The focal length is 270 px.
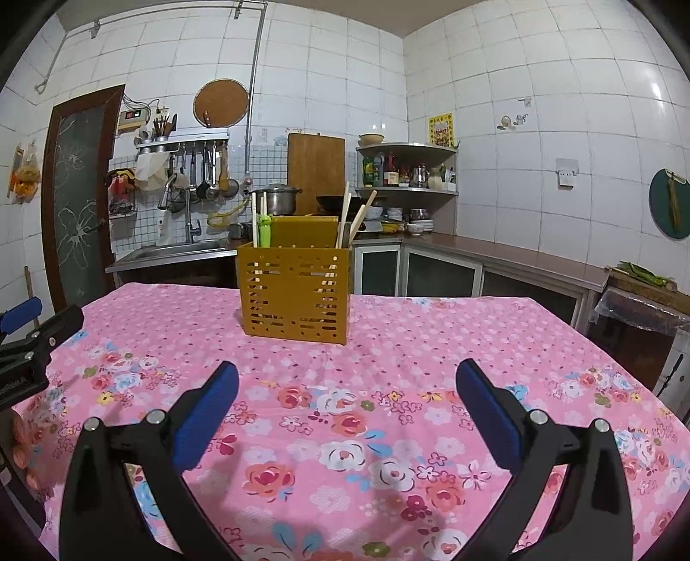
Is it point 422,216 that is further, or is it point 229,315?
point 422,216

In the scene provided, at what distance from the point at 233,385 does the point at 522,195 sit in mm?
1738

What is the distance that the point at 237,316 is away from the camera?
42.2 cm

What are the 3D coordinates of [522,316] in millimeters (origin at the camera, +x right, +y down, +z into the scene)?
(345, 65, 433)

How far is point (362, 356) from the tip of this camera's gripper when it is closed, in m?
0.203

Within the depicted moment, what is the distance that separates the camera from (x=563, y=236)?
1.104m

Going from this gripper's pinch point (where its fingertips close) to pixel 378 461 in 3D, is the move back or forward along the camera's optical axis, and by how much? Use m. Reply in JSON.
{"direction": "forward", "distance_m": 0.043}

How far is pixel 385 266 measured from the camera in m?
1.499

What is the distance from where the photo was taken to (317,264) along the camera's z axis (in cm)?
33.3

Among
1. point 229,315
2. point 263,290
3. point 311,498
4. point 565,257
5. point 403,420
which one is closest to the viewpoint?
point 311,498

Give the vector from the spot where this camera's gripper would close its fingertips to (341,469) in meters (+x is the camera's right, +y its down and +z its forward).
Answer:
(-0.004, 0.104, 0.036)

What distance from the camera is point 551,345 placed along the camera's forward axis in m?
0.323

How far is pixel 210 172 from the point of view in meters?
1.328

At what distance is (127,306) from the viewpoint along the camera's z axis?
42.4 centimetres

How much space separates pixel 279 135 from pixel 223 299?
1.478m

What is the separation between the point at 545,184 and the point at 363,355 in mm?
1545

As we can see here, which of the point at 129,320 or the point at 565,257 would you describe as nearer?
the point at 129,320

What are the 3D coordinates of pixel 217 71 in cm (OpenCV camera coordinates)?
(-84.9, -140.2, 118.3)

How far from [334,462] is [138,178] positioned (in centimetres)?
158.4

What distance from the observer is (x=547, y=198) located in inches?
45.30

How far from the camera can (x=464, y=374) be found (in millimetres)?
96

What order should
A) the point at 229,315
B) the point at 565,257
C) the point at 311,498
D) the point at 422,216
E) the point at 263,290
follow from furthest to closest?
the point at 422,216 > the point at 565,257 > the point at 229,315 > the point at 263,290 > the point at 311,498

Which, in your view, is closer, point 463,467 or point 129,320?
point 463,467

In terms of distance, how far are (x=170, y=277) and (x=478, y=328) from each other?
117.3cm

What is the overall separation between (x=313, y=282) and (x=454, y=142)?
1.874 metres

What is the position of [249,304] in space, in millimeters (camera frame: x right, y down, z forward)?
(-137, 29, 358)

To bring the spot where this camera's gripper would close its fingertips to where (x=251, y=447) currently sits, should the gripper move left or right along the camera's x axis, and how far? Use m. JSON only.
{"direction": "left", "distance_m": 0.078}
